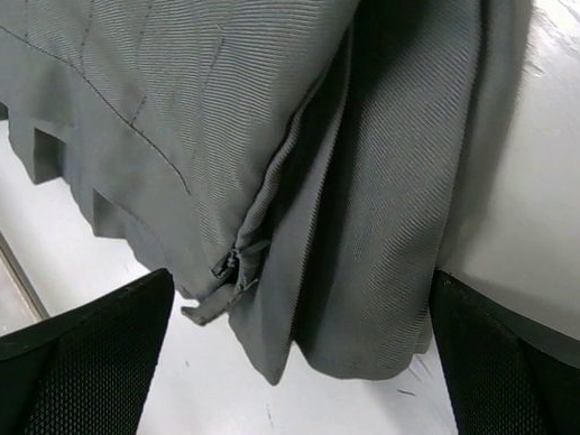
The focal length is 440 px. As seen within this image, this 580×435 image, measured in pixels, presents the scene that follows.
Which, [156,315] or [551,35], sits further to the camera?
[156,315]

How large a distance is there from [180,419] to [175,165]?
0.677ft

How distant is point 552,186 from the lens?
11.3cm

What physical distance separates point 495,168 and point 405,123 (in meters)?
0.03

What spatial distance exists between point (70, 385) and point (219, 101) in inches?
3.75

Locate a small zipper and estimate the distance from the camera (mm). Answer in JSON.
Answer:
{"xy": [235, 266], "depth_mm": 177}

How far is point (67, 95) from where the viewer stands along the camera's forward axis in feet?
0.74

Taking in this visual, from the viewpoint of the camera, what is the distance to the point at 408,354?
148 mm

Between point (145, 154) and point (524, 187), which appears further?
point (145, 154)

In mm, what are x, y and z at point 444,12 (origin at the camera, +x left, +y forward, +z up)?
(-40, 112, 53)

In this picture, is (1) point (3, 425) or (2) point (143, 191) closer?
(1) point (3, 425)

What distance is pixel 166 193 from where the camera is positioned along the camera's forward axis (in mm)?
203

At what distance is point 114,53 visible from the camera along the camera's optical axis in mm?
192

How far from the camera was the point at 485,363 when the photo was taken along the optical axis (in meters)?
0.10

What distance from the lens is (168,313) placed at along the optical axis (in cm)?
14.9

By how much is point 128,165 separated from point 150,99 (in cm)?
3.8

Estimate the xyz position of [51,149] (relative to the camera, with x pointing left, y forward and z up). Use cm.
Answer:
(14.7, 28.0, 4.2)

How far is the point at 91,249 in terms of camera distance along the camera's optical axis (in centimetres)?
32.6
